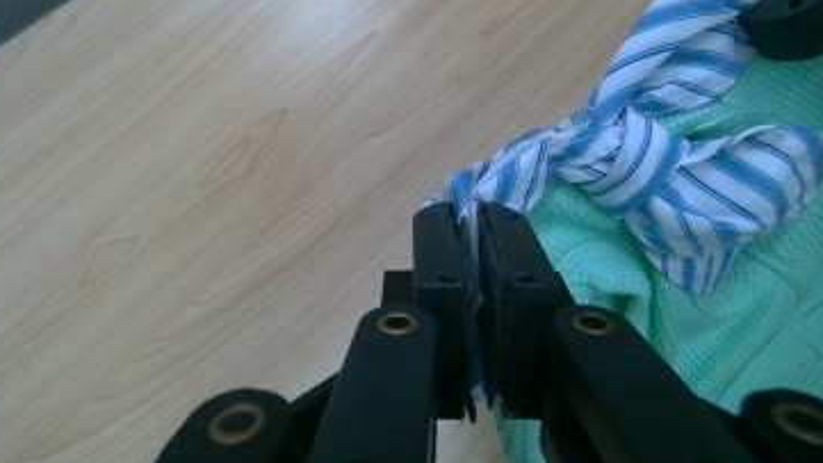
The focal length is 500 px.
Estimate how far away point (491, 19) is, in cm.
28.7
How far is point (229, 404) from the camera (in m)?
0.06
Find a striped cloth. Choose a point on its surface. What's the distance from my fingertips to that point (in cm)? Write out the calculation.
Where the fingertips would meet: pixel (457, 249), depth ≈ 11.4 cm
Striped cloth: pixel (701, 195), depth ≈ 10.5 cm
Forward = object depth - fingertip depth = 10.5 - 11.4 = -0.9 cm
Right of the fingertips ≈ 5.1 cm
Down from the fingertips ≈ -1.2 cm
Total distance = √(forward² + right² + down²) = √((-0.9)² + 5.1² + (-1.2)²) = 5.3 cm
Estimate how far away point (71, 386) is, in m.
0.21
